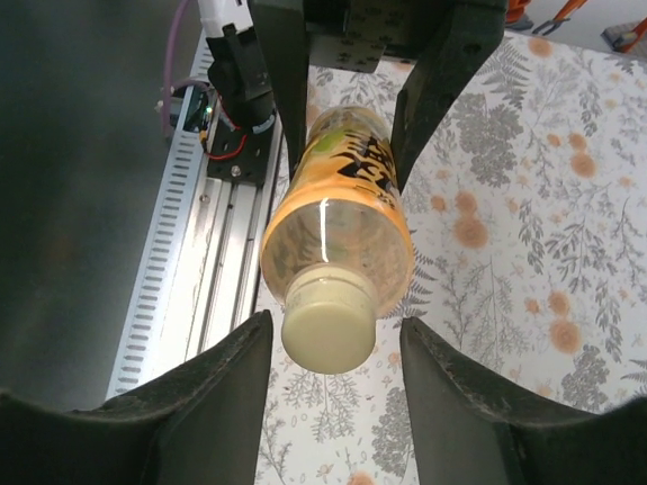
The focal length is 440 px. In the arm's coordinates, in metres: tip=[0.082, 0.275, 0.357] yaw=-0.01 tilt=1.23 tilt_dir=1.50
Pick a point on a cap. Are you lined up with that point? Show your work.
Cap: pixel (330, 317)
Going straight down, the gripper lands at: (335, 325)
Offset right in the image ≈ -0.004 m
Offset up in the image ≈ -0.002 m
Image right, in the arm's axes = (cos(yaw), sin(yaw)) = (cos(-0.01), sin(-0.01)) = (1.000, -0.010)
Image up, in the arm's axes = (-sin(yaw), cos(yaw)) = (0.010, 1.000)
Move = offset right · image right + offset up · image up = -0.004 · (1.000, -0.010) + (-0.002) · (0.010, 1.000) = (-0.004, -0.002) m
Target = tip + move = (0.082, 0.275) + (-0.004, -0.002) = (0.078, 0.273) m
Distance to move = √((-0.004)² + (-0.002)²) = 0.004 m
Lined up (within 0.02 m)? 0.004 < 0.02, so yes
